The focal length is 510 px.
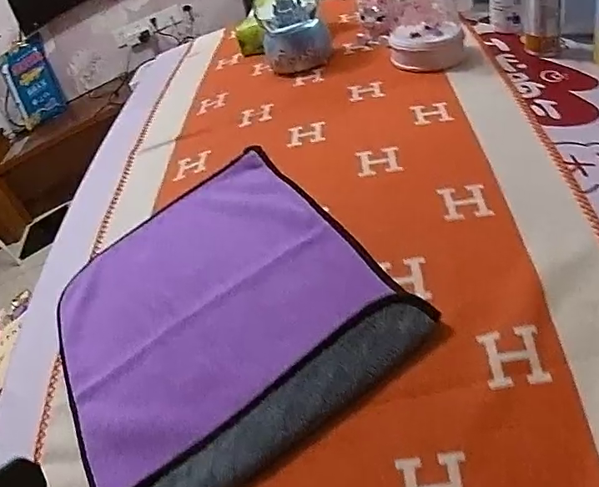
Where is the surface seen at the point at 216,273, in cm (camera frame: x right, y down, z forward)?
(-7.7, 2.5, 47.2)

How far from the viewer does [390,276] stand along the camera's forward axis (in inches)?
16.22

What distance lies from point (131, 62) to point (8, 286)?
1.181 metres

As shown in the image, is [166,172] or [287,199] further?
[166,172]

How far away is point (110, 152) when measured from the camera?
78.3cm

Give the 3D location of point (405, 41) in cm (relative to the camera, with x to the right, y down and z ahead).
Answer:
(12.8, -28.7, 66.5)

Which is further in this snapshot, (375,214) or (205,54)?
(205,54)

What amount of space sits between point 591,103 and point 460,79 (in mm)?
172

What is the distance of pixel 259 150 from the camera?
596 mm

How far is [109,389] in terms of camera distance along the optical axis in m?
0.414

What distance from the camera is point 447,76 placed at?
648mm

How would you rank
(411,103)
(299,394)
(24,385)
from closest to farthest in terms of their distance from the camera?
(299,394) < (24,385) < (411,103)

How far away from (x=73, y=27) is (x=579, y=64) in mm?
2366

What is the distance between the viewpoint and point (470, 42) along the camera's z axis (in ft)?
2.379

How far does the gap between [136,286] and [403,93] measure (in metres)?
0.397

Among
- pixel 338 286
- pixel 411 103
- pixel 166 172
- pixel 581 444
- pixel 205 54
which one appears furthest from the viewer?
pixel 205 54

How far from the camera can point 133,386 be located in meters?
0.407

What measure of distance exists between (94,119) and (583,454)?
231.8 cm

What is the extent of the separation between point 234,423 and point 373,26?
0.652 metres

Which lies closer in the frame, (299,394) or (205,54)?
(299,394)

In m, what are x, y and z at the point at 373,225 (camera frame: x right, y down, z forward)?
(0.066, -0.016, 0.463)

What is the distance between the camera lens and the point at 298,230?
480 mm

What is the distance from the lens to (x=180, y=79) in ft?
3.013
